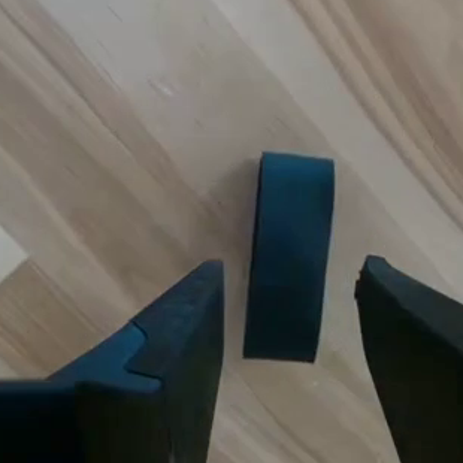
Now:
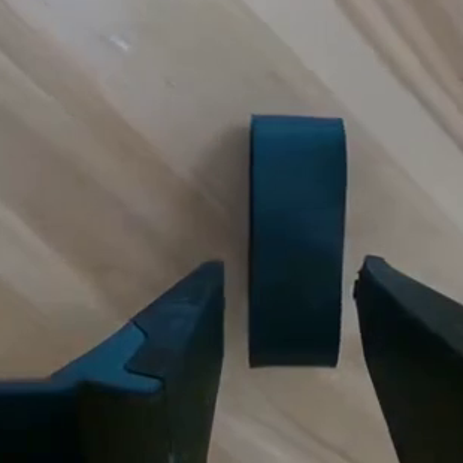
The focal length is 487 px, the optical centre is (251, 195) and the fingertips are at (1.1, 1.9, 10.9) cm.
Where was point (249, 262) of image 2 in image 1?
[250, 270]
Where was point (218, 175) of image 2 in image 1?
[230, 197]
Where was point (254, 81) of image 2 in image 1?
[267, 126]
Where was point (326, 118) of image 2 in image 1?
[321, 158]
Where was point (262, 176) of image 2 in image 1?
[265, 197]
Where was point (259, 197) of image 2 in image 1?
[262, 217]
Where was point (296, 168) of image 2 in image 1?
[293, 193]
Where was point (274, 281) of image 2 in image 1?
[268, 281]
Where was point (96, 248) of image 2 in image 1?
[124, 249]
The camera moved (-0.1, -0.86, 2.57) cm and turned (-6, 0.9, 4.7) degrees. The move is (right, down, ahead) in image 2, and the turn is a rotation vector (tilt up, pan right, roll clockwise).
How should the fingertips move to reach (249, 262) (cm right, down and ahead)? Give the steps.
In image 1: (250, 270)
Lens distortion: small
With the camera's turn undone = (250, 270) rotated by (6, -0.9, -4.7) degrees = (246, 219)
Parallax in y = 219 − 262 = -43 px
Pixels from centre = 219 − 195 = 24 px
Depth = (focal length × move down − pixels from centre × move ahead) / parallax = (487 × (-0.86) − 24 × 2.57) / (-43) = (-418.82 − 61.68) / (-43) = -480.5 / (-43) = 11.2 cm
Right of the camera = (x − centre x) × depth / focal length = (249 − 251) × 11.2 / 487 = 0.0 cm
Down from the camera = (y − centre y) × depth / focal length = (262 − 195) × 11.2 / 487 = 1.5 cm
Offset = (right, down, depth) − fingertips = (0.0, 1.5, 11.2) − (1.1, 1.9, 10.9) = (-1.1, -0.4, 0.3) cm
Between the fingers? yes
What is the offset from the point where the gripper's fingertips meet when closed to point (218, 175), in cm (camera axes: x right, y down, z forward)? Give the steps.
In image 1: (230, 197)
Lens distortion: small
With the camera's turn undone = (230, 197) rotated by (6, -0.9, -4.7) degrees = (220, 148)
Parallax in y = 148 − 175 = -27 px
Pixels from centre = 148 − 195 = -47 px
Depth = (focal length × move down − pixels from centre × move ahead) / parallax = (487 × (-0.86) − (-47) × 2.57) / (-27) = (-418.82 − (-120.79)) / (-27) = -298.03 / (-27) = 11.0 cm
Right of the camera = (x − centre x) × depth / focal length = (218 − 251) × 11.0 / 487 = -0.7 cm
Down from the camera = (y − centre y) × depth / focal length = (175 − 195) × 11.0 / 487 = -0.5 cm
Offset = (right, down, depth) − fingertips = (-0.7, -0.5, 11.0) − (1.1, 1.9, 10.9) = (-1.8, -2.4, 0.1) cm
Between the fingers? no
